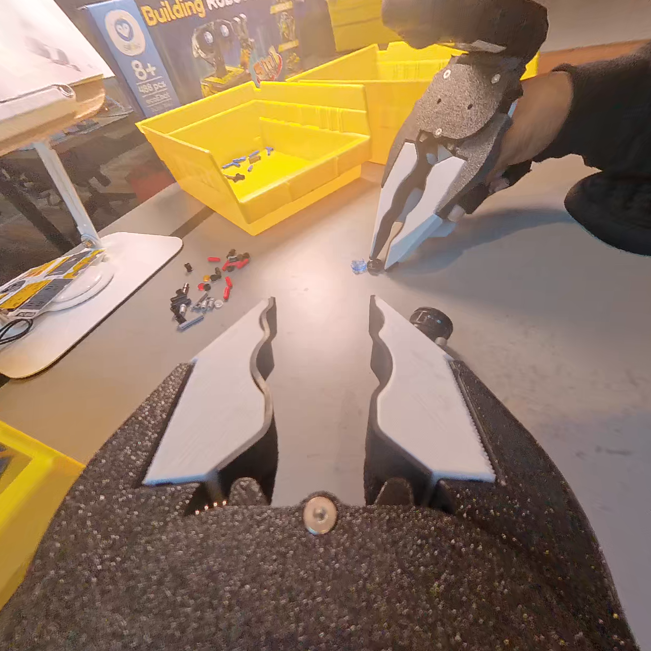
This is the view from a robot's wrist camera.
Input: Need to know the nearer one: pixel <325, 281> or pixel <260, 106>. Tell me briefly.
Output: Weighing pixel <325, 281> against pixel <260, 106> for camera distance, the nearer is pixel <325, 281>.
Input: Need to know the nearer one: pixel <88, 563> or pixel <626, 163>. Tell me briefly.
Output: Weighing pixel <88, 563> against pixel <626, 163> for camera distance, the nearer is pixel <88, 563>.
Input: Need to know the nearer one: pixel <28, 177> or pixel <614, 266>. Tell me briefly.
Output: Weighing pixel <28, 177> against pixel <614, 266> for camera distance, the nearer is pixel <614, 266>.
